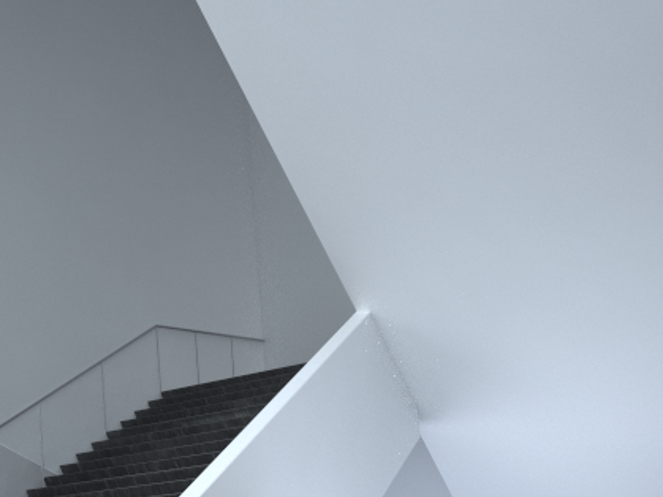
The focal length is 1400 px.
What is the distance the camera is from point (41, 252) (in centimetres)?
2104

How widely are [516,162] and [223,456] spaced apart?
153 inches

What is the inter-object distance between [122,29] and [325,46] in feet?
36.3

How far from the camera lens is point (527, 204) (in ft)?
44.8

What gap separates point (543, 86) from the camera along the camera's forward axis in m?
12.2

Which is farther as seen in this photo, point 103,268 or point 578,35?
point 103,268

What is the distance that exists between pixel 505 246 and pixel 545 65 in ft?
9.40

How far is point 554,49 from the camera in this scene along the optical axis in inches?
464

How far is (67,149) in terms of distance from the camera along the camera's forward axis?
22.0 meters

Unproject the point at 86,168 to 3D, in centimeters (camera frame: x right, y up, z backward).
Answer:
(-384, 124, -2234)

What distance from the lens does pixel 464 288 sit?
1552cm

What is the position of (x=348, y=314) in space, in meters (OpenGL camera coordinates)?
(0.31, -1.16, -24.67)

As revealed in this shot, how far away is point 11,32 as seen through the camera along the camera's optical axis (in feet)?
70.0

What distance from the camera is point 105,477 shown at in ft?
63.1

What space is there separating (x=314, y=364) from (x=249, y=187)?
38.2 feet

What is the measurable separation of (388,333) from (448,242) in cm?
264

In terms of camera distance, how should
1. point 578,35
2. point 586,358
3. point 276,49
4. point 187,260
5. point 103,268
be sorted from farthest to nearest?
point 187,260 → point 103,268 → point 586,358 → point 276,49 → point 578,35

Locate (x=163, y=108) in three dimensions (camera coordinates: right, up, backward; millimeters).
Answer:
(-2883, 2401, -24574)

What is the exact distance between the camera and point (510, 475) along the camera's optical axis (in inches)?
730

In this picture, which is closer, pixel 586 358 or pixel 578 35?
pixel 578 35

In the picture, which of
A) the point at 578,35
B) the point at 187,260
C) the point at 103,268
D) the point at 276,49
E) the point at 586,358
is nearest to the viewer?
the point at 578,35

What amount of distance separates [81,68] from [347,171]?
8.97 metres

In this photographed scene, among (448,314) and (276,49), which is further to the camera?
(448,314)
